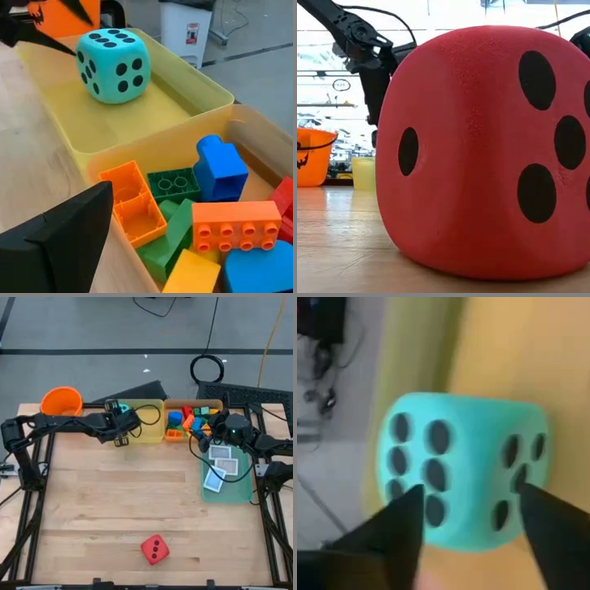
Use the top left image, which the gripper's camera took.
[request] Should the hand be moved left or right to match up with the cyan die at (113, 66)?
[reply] left
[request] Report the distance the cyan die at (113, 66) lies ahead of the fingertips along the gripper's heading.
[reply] 25.7 centimetres
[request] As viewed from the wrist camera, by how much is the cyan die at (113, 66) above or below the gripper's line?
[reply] up by 3.5 centimetres
